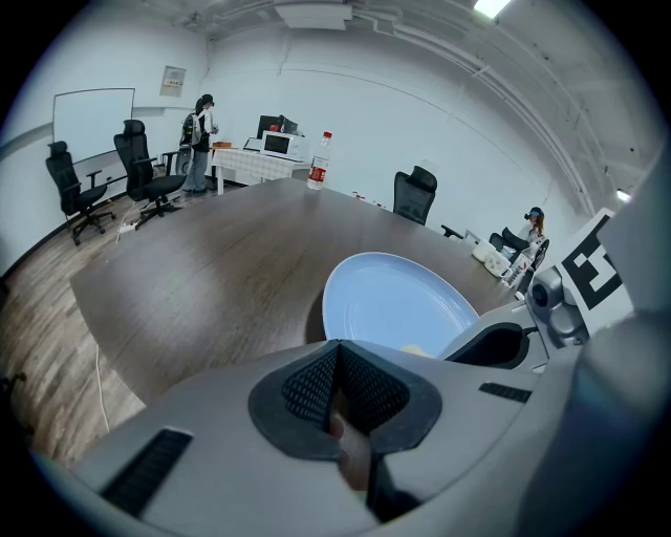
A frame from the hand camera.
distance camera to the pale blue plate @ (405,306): 0.22 m
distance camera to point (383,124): 1.97 m
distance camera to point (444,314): 0.22 m
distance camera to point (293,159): 1.56 m
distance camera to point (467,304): 0.22 m
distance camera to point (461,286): 0.34 m
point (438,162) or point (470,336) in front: point (470,336)
